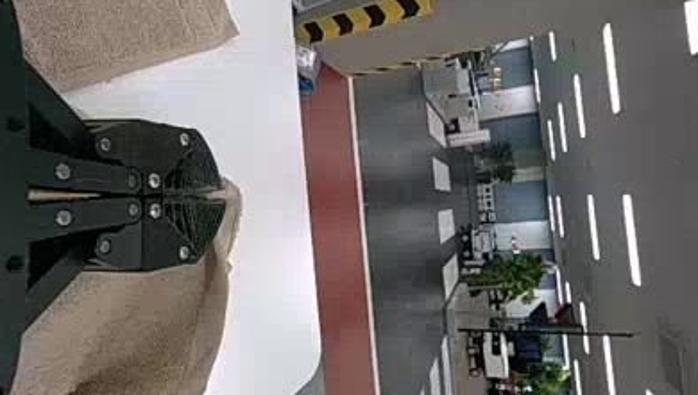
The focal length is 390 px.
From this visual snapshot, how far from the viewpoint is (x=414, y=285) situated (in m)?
4.539

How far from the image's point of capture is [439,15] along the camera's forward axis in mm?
2113

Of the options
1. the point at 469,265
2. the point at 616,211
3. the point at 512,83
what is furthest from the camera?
the point at 512,83

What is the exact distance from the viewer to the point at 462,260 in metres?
8.869

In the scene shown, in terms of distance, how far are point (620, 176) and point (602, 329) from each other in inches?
141.71

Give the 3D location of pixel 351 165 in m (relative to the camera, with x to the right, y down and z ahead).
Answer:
(0.023, -0.254, 3.066)

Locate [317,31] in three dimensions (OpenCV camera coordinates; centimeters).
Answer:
(-18.1, -96.9, 224.6)

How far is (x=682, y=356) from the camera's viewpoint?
4053mm

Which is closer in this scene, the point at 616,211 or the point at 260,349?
the point at 260,349

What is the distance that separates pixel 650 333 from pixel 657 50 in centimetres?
348.3

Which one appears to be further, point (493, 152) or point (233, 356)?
point (493, 152)

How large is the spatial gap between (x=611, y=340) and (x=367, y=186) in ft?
20.957

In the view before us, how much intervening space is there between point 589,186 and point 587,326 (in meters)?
3.550

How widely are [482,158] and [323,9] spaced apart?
41.008ft

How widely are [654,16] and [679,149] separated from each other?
1461 mm

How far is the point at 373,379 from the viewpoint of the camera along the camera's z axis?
3040mm

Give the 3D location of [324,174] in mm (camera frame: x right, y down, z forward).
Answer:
(-157, -154, 2569)

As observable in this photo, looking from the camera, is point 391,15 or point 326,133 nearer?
point 391,15

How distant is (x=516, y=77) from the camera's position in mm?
12656

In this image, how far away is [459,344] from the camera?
6860mm

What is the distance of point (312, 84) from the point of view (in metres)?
2.232

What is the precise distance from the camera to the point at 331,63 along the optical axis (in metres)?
2.662

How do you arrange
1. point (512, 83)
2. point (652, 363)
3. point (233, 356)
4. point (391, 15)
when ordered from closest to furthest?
point (233, 356), point (391, 15), point (652, 363), point (512, 83)
